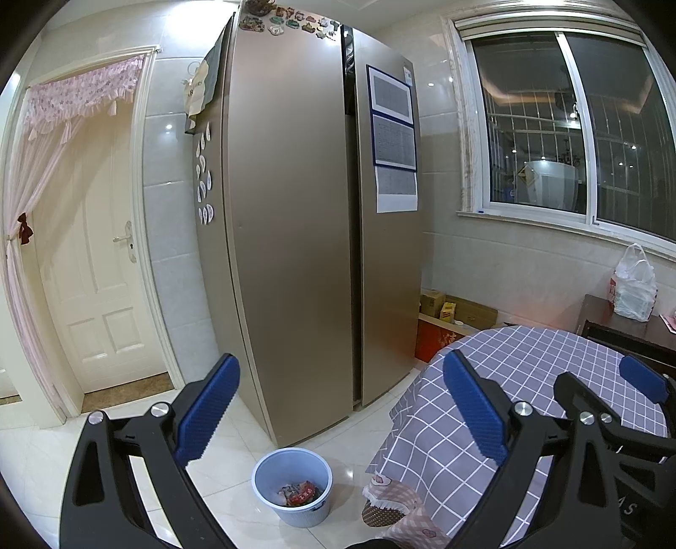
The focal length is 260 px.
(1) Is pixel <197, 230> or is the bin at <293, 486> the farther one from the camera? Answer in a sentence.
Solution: Measured from the camera, the farther of pixel <197, 230> and the bin at <293, 486> is pixel <197, 230>.
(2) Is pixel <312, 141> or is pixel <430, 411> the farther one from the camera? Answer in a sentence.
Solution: Measured from the camera, the farther of pixel <312, 141> and pixel <430, 411> is pixel <312, 141>.
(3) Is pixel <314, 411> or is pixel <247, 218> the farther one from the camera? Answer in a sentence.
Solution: Measured from the camera, the farther of pixel <314, 411> and pixel <247, 218> is pixel <314, 411>.
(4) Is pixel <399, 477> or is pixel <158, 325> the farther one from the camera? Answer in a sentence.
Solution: Measured from the camera, the farther of pixel <399, 477> and pixel <158, 325> is pixel <158, 325>.
